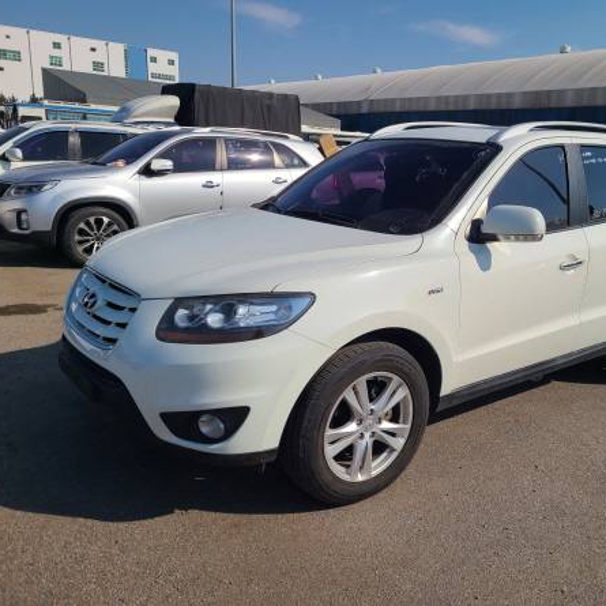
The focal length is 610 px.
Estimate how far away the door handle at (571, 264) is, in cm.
333.8
